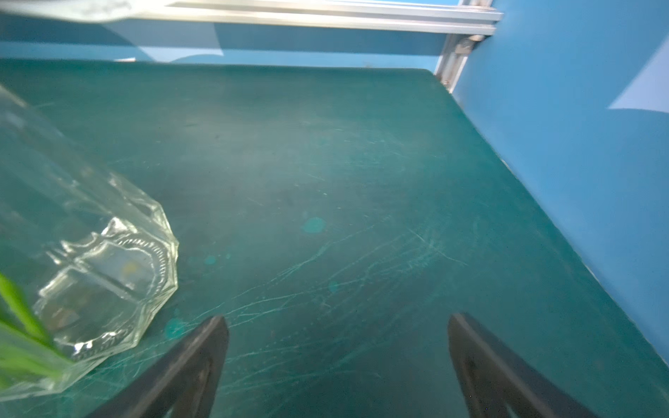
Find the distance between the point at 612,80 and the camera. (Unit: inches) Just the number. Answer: 8.8
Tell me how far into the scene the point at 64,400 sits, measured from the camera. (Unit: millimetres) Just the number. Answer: 138
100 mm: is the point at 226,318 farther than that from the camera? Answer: Yep.
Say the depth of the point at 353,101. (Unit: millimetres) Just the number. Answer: 355
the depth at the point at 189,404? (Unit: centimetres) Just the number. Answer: 8.6
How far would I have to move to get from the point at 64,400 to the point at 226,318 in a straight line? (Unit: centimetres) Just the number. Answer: 8.8
